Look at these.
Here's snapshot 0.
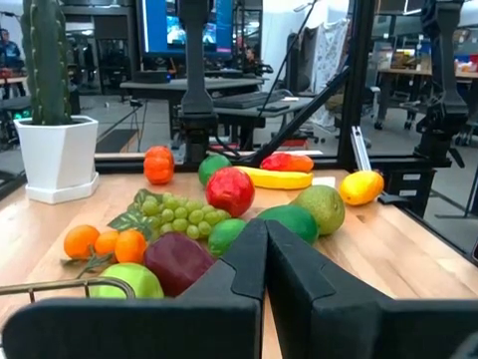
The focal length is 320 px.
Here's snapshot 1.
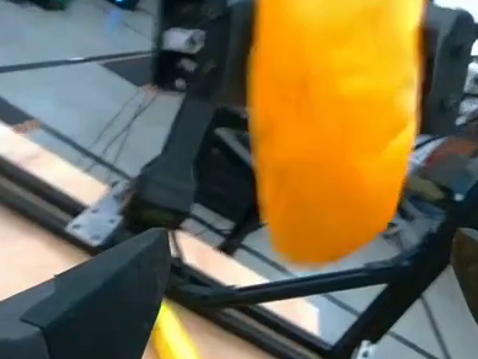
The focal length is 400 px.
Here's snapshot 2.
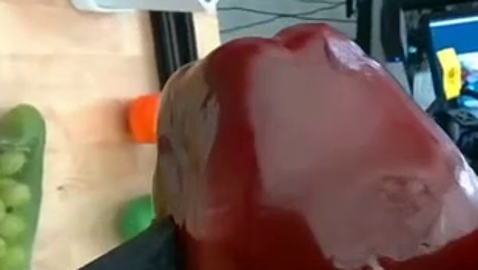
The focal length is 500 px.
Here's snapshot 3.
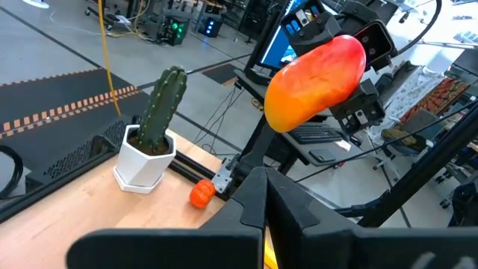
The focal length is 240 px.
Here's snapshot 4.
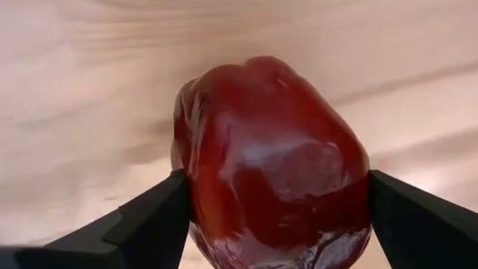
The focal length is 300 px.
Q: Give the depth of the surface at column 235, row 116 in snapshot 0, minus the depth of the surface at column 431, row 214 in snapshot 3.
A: -2135 mm
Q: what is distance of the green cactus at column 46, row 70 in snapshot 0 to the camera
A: approximately 525 mm
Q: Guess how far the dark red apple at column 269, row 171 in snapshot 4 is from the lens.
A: approximately 82 mm
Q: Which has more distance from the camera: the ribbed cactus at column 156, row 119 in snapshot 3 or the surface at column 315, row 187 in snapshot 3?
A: the surface at column 315, row 187 in snapshot 3
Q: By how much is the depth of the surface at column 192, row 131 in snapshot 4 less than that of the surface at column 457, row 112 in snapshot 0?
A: 667 mm
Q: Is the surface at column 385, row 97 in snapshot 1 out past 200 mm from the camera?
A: no
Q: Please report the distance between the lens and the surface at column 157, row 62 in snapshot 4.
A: approximately 138 mm
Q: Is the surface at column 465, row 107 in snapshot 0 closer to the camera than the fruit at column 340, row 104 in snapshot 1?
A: no
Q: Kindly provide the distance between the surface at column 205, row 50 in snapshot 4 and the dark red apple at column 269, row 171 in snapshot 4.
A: approximately 78 mm
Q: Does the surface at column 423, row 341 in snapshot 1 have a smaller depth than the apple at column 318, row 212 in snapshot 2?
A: no
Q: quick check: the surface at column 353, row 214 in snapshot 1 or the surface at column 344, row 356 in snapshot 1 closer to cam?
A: the surface at column 353, row 214 in snapshot 1
